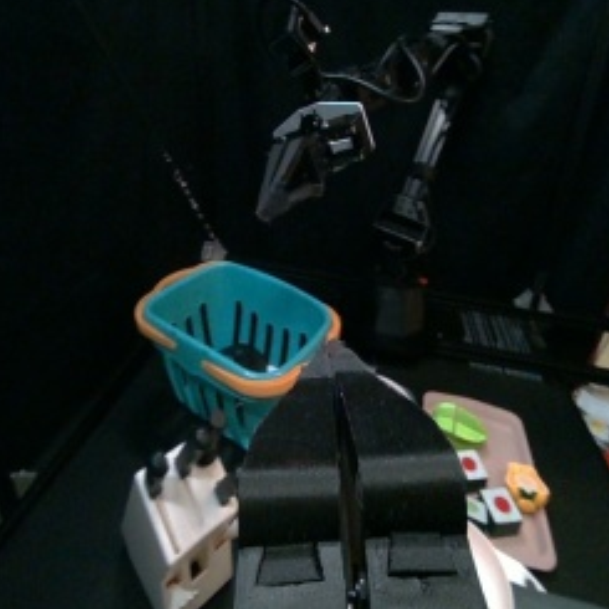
### farther from camera: pixel (x=518, y=113) or pixel (x=607, y=480)?
pixel (x=518, y=113)

### Could you tell me how far apart pixel (x=580, y=381) and pixel (x=247, y=319) really are (metres)?
0.668

### How far away does pixel (x=580, y=381) sit from the point where this was shot (metres)?
0.764

### Hey, which is nearer the camera, pixel (x=21, y=520) or pixel (x=247, y=319)?
pixel (x=21, y=520)

### Is pixel (x=563, y=48) further away from the camera than pixel (x=55, y=508)? True or false?
True.

### how far pixel (x=563, y=48) from pixel (x=55, y=508)
(in metres)
1.087

